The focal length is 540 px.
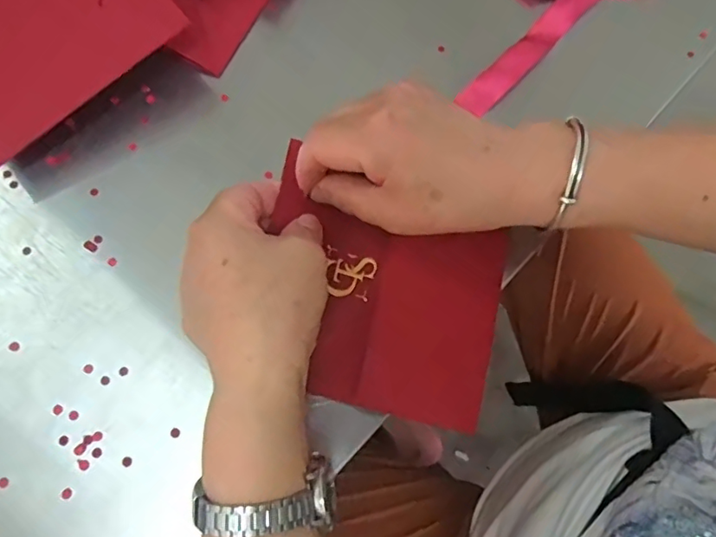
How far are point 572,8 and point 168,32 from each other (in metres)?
0.273

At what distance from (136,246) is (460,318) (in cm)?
19.6

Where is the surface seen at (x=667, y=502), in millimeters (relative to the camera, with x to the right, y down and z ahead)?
(154, 116, 267)

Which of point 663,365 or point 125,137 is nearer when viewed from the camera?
point 125,137

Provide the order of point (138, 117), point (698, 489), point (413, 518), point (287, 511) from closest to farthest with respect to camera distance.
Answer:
point (287, 511)
point (698, 489)
point (138, 117)
point (413, 518)

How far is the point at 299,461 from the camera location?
22.5 cm

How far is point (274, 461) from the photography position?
211 millimetres

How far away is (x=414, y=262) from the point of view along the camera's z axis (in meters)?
0.316

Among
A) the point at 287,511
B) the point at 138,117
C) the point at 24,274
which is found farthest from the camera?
the point at 138,117

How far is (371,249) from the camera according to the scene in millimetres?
315

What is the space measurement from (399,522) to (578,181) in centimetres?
30.9

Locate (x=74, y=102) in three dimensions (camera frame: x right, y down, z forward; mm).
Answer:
(-167, -98, 317)

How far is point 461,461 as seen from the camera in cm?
102.8

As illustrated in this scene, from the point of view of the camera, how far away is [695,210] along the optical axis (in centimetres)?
25.6

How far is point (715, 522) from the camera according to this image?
0.247 m

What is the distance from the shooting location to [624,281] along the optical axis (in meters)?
0.473

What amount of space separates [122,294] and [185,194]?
0.078m

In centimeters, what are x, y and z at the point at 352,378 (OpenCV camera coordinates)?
(-0.3, 6.1, 29.5)

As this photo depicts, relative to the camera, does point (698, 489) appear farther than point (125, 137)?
No

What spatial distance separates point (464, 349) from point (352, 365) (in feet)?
0.214

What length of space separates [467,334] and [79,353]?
0.714 ft

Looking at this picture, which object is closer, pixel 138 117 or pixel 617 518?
pixel 617 518

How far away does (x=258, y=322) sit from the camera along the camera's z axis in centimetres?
22.3
